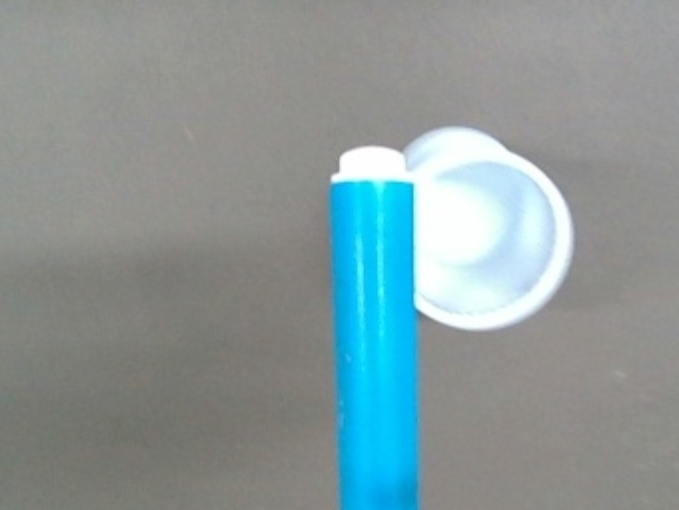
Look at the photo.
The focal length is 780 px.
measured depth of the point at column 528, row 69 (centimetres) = 46
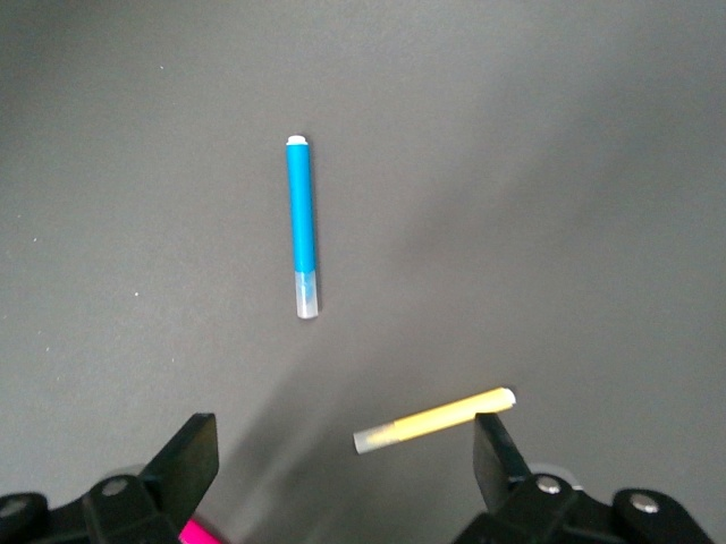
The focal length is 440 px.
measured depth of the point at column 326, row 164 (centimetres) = 33
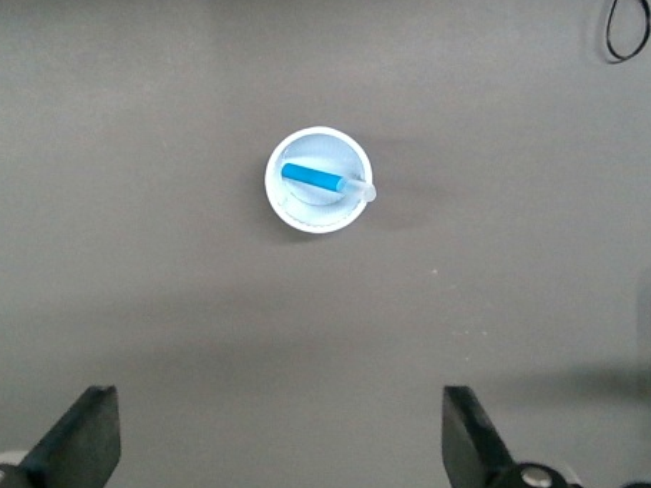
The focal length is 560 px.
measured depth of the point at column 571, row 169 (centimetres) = 56
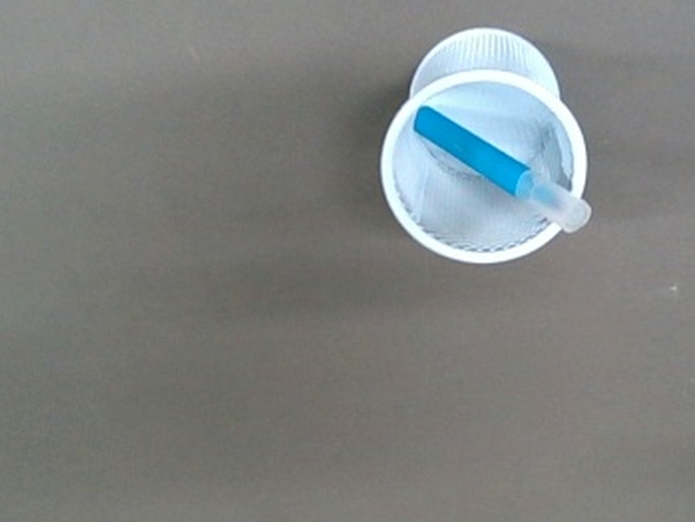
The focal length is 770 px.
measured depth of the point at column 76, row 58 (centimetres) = 47
